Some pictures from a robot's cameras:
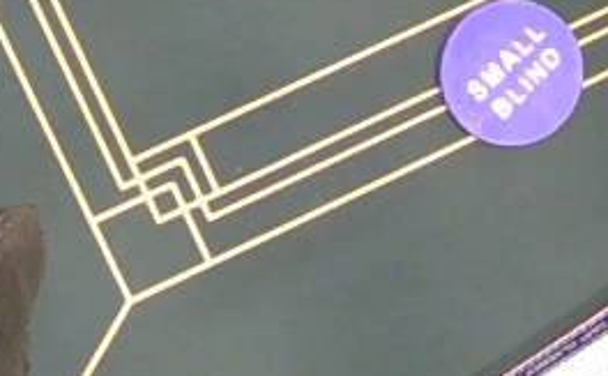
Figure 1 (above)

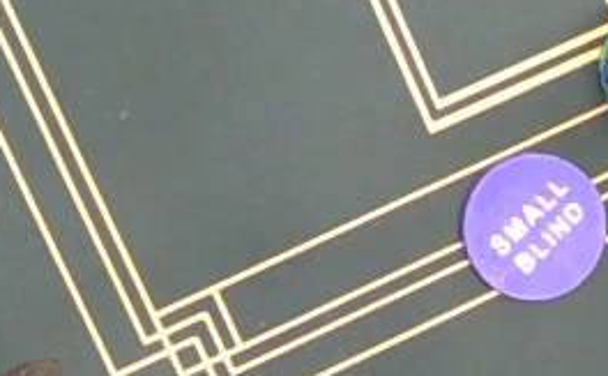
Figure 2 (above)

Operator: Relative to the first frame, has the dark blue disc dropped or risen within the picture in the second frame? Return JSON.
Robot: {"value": "dropped"}
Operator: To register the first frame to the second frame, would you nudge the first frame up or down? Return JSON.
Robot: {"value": "down"}
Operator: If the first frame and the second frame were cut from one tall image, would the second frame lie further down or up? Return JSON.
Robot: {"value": "up"}
